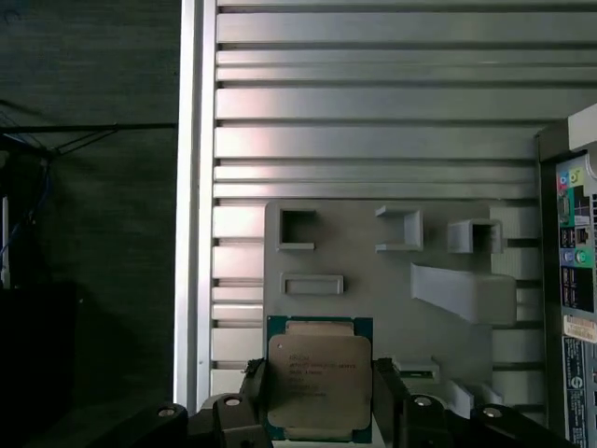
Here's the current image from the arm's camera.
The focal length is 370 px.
How far is the slatted worktop at (373, 112) from me, looking through this camera? Report lengths in m. Digits only.
0.369
How far is the cpu at (319, 378) from me, looking through this camera? Report lengths in m. Digits only.
0.151
How far is the grey holder at (373, 281) from me, looking through this camera? Report lengths in m. Digits only.
0.354
How far is the surface at (453, 283) from me, looking through this camera? Report lengths in m. Digits only.
0.246
